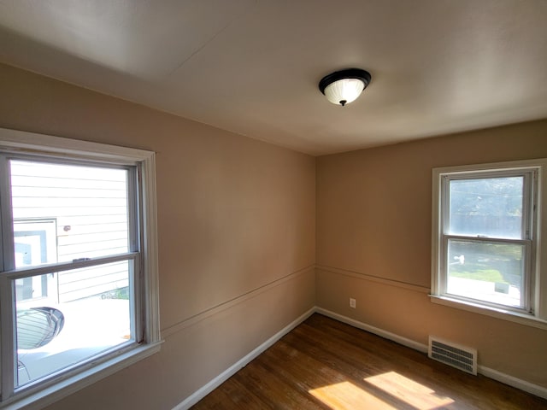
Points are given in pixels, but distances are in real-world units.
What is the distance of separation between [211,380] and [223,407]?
26cm

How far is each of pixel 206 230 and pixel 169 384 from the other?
4.10 feet

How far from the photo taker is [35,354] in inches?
51.8

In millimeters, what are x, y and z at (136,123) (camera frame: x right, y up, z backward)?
(-986, 586, -1586)

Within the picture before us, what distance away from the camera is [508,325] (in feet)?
6.86

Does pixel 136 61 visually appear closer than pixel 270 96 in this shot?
Yes

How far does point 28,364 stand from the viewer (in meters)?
1.28

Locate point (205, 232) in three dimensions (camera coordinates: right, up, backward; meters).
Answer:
(-0.62, -0.25, -2.00)

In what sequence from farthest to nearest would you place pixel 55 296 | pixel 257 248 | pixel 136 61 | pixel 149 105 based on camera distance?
pixel 257 248 → pixel 149 105 → pixel 55 296 → pixel 136 61

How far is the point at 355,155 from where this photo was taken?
3043mm

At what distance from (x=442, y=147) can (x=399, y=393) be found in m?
2.48

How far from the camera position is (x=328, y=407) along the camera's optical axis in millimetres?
1870

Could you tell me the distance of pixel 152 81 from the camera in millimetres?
1302

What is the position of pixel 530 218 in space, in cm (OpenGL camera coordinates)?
(236, -12, -203)

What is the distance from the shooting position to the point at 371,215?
2920mm

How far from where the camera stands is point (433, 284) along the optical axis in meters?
2.47

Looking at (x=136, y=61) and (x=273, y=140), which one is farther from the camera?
(x=273, y=140)

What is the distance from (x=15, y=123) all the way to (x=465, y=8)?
2093 mm

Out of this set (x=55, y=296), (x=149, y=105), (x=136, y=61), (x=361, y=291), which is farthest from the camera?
(x=361, y=291)

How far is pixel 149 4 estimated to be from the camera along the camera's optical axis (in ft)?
2.56

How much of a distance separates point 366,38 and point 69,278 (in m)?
2.13

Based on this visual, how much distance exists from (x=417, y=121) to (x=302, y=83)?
51.4 inches
